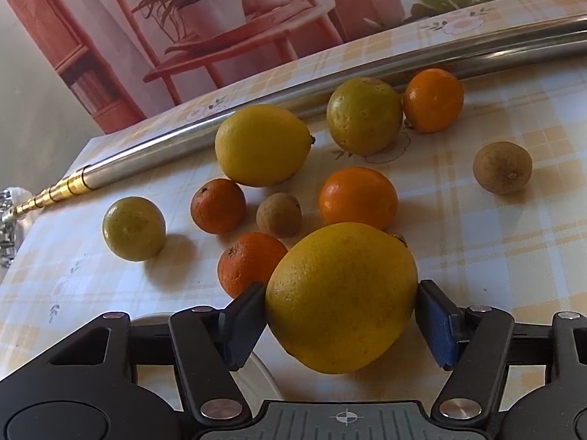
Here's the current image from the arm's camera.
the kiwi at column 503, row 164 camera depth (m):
0.183
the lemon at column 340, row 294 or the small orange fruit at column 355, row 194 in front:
lemon
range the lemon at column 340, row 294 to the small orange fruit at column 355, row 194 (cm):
8.9
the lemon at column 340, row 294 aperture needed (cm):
4.4
